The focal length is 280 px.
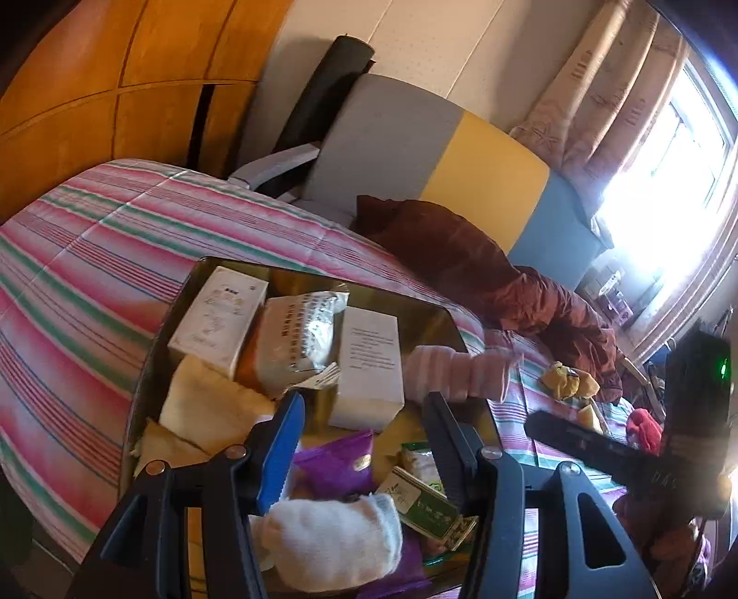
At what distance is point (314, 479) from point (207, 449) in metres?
0.069

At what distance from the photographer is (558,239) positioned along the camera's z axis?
0.848 meters

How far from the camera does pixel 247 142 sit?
106.9 centimetres

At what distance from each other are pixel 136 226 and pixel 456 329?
44.1 cm

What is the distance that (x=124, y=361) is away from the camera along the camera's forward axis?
0.597 feet

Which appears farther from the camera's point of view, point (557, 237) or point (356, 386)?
point (557, 237)

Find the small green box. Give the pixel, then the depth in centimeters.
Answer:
(427, 507), 15.3 centimeters

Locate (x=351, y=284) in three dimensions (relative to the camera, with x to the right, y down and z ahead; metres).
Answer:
(-0.012, -0.038, 0.284)

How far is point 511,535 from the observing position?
0.139 feet

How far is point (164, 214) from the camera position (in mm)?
322

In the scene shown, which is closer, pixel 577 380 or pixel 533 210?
pixel 577 380

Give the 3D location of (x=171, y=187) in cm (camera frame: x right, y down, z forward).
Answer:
(-33.3, -23.6, 37.1)

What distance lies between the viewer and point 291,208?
0.449 metres

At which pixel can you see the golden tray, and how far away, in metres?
[152, 369], 0.149 metres

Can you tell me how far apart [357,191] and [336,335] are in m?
0.795

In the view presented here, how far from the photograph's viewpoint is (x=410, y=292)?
1.323 ft

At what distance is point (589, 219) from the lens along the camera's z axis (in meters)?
0.769

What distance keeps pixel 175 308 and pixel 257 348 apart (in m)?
0.073
